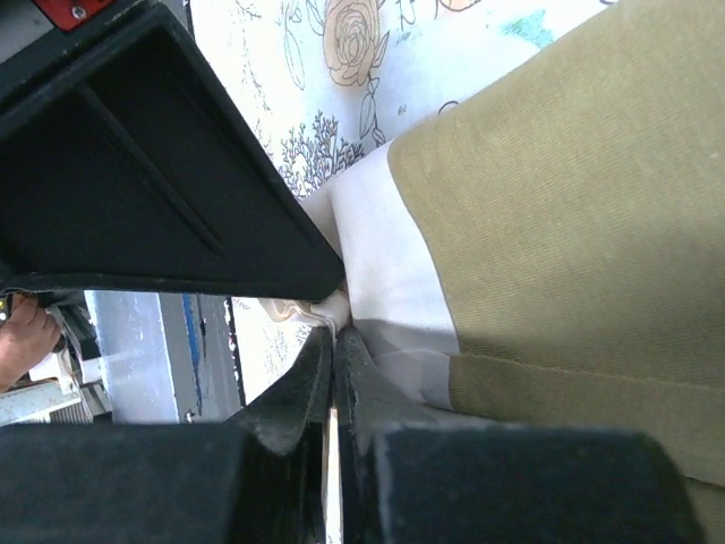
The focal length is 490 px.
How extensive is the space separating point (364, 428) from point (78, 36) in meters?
0.088

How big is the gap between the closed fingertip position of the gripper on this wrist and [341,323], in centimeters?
0.6

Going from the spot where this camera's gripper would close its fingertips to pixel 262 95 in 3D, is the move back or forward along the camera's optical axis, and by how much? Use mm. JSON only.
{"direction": "forward", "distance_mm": 30}

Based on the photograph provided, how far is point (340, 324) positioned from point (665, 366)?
0.278 ft

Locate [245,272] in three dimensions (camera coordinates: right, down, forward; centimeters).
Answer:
(-3.1, 0.0, 12.7)

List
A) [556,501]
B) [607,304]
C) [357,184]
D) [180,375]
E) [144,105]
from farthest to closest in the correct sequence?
[180,375] > [357,184] > [144,105] > [607,304] > [556,501]

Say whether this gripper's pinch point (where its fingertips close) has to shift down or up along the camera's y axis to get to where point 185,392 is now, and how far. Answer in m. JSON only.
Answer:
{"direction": "down", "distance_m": 0.061}

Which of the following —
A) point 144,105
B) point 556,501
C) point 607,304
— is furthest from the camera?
point 144,105

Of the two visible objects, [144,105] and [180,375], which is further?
[180,375]

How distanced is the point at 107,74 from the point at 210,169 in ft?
0.096

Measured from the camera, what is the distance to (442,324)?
11.6cm

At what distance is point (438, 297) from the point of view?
0.115 meters

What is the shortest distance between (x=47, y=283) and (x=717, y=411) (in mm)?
123

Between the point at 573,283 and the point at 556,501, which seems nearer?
the point at 556,501

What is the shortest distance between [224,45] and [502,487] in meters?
0.206

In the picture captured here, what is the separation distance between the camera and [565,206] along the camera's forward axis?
87 mm

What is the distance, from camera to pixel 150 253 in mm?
114

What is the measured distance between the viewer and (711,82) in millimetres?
68

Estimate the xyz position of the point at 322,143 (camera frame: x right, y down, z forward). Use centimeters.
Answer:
(-1.3, -4.0, 15.3)

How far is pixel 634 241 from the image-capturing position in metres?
0.079

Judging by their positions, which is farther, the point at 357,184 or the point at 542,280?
the point at 357,184

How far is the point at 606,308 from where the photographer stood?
0.086m

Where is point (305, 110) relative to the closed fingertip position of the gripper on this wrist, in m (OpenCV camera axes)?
(-0.010, -0.072, 0.009)

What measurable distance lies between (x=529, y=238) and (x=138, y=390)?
18.36 inches

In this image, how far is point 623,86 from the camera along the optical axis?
0.076 m

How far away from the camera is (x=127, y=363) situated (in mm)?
490

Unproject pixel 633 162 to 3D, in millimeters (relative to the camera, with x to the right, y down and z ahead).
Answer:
(42, -17, 77)
